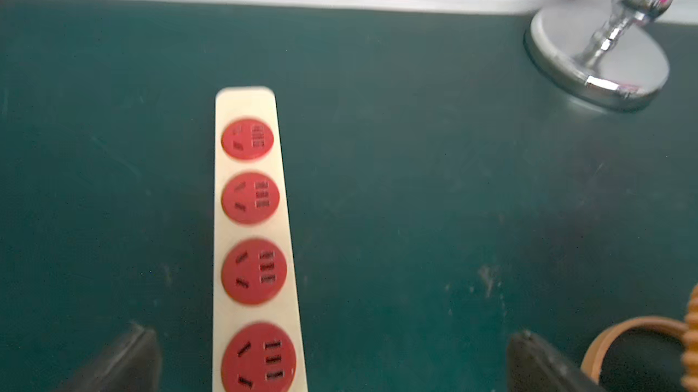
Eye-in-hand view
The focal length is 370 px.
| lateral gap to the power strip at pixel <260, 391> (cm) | left by 3.4 |
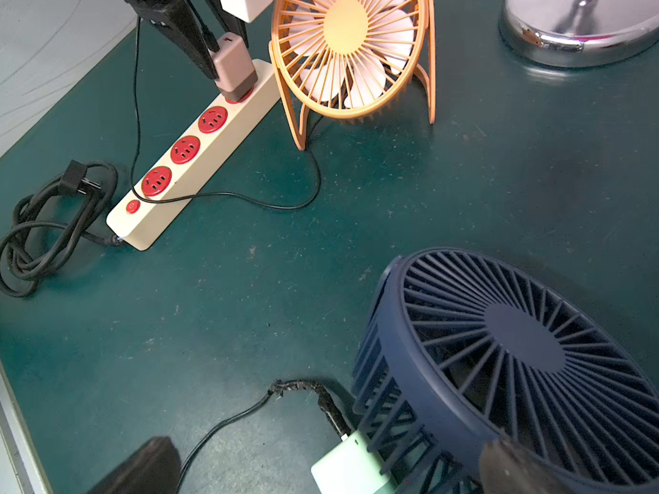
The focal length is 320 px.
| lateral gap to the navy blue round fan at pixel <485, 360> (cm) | right by 7.3 |
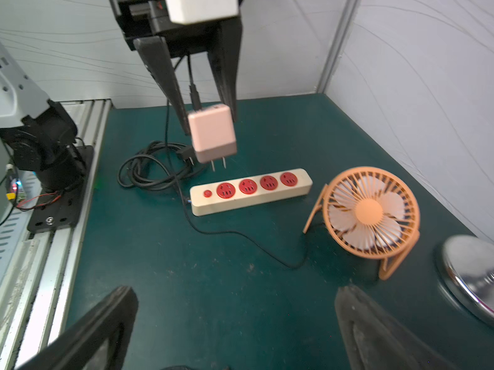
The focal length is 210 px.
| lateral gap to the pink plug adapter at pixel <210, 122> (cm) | left by 2.1 |
